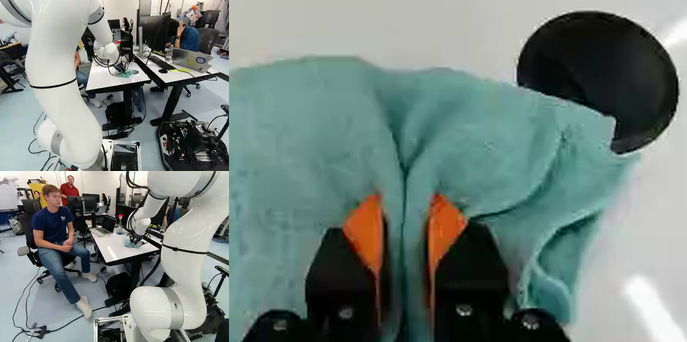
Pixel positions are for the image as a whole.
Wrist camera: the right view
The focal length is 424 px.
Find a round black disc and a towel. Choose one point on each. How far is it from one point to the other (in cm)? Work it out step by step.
Round black disc: at (601, 75), depth ≈ 24.0 cm
Towel: at (292, 165), depth ≈ 20.4 cm
Gap across the image ≈ 17.3 cm
Depth gap = 24.0 - 20.4 = 3.6 cm
Straight-line distance = sqrt(gap across the image^2 + depth gap^2) = sqrt(17.3^2 + 3.6^2) = 17.7 cm
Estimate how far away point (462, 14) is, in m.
0.256
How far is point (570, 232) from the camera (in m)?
0.191
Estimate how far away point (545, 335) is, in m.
0.118
